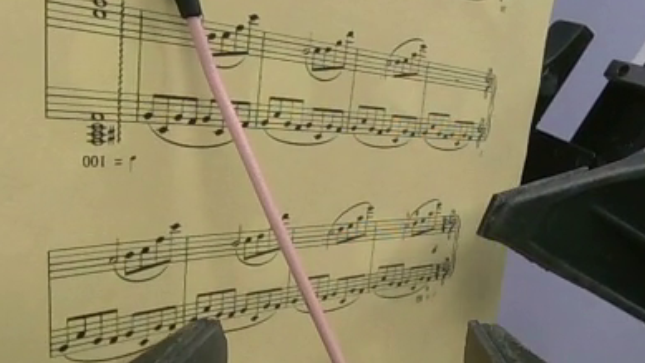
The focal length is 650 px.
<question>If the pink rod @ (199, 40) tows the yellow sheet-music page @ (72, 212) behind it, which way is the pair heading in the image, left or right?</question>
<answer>right</answer>
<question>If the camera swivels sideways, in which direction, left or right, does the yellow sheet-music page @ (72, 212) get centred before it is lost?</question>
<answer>left</answer>
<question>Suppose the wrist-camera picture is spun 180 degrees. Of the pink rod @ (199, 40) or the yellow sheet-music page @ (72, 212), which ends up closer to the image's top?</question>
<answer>the yellow sheet-music page</answer>
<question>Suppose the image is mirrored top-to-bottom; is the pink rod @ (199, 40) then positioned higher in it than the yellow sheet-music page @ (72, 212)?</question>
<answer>no</answer>
